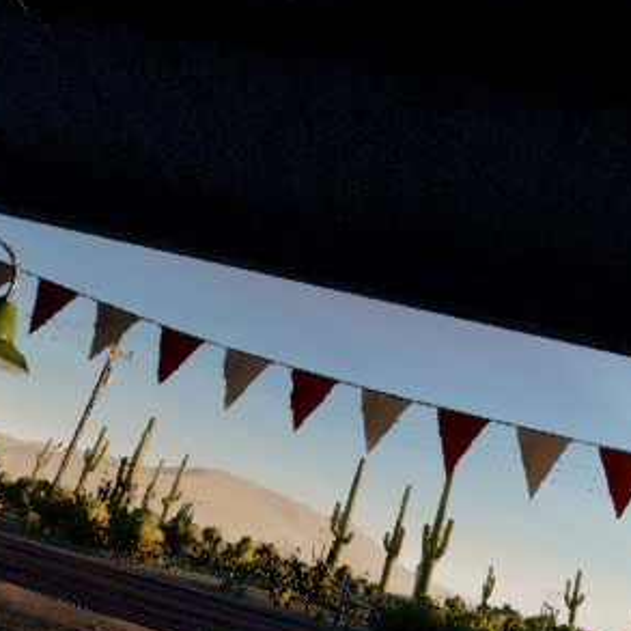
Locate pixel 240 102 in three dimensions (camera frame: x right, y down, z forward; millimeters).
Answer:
(-380, -1145, 3765)

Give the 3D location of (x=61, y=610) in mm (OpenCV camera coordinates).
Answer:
(-4177, 4960, 12096)

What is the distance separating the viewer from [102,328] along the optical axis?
499 centimetres

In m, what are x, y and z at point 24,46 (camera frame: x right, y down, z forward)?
(-1.56, -1.47, 3.97)

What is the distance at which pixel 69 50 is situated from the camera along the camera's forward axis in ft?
12.7

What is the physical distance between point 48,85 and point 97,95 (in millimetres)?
338

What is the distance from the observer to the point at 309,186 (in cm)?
436

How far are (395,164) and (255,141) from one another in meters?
0.85

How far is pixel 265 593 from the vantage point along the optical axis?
27.1 m

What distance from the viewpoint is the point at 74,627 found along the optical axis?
35.8 ft

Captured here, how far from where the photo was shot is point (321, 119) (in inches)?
144

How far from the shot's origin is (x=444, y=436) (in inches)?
166

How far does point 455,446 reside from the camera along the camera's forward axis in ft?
13.7

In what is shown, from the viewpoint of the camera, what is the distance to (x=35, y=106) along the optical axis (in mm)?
4578

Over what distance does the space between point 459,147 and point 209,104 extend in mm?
1407
